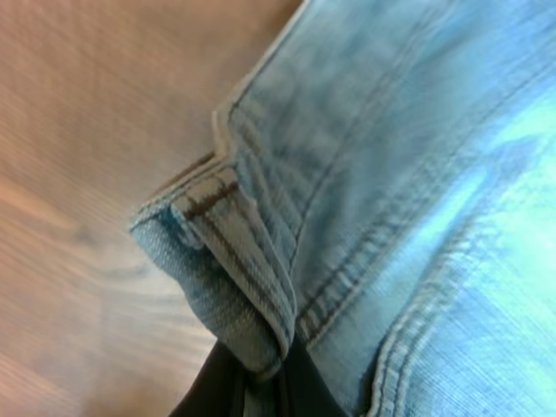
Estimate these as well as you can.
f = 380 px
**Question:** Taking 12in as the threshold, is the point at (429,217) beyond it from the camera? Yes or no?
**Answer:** no

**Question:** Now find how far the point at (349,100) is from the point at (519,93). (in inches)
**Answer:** 3.0

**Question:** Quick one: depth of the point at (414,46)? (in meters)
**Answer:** 0.172

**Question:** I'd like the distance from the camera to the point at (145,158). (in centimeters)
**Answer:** 18.5

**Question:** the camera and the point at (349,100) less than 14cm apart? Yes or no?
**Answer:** no

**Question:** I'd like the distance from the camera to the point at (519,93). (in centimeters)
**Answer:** 17.2

